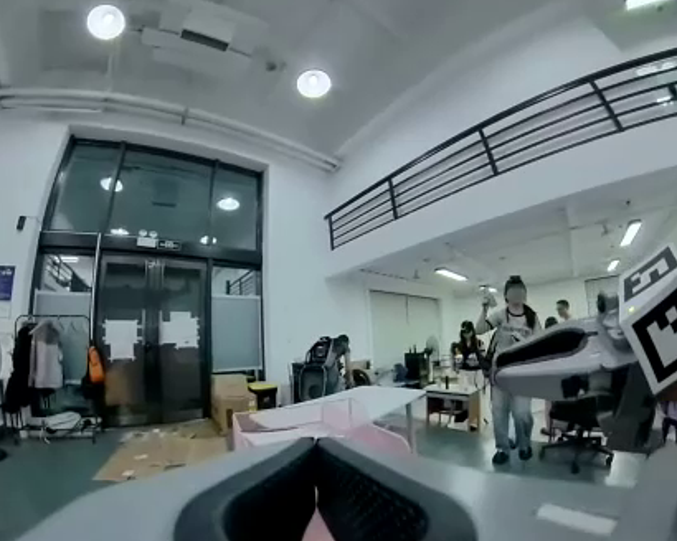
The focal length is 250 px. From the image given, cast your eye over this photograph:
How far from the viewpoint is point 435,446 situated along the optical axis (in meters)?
2.188

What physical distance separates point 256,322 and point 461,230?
3368 millimetres

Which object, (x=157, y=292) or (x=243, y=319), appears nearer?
(x=157, y=292)

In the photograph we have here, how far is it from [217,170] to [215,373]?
361.2 centimetres

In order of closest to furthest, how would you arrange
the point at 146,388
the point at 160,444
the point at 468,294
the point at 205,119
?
the point at 160,444 → the point at 146,388 → the point at 205,119 → the point at 468,294

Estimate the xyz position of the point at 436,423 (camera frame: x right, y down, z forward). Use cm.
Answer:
(139.8, 201.9, 288.8)

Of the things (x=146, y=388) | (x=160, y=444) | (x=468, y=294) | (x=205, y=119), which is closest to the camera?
(x=160, y=444)

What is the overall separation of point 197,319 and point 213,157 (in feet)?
9.679

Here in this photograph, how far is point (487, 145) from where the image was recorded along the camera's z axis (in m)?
2.837

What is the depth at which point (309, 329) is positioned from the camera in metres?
4.319

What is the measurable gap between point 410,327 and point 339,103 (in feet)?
16.852

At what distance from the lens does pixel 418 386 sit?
16.640 feet

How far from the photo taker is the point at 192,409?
2.927 meters

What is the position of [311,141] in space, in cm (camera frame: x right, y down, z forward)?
(-49.6, -260.9, 480.6)

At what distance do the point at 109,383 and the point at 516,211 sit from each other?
5445 mm

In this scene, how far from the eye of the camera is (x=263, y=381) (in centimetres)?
375.6

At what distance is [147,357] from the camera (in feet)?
9.071

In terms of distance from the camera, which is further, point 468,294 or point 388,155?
point 468,294

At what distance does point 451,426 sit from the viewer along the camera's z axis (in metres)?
2.711

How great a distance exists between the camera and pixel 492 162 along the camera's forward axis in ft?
9.102

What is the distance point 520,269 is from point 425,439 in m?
4.545

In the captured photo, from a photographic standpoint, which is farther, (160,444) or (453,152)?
(453,152)

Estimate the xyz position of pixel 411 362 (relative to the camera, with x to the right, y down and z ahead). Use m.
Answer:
(1.760, 2.093, 5.463)
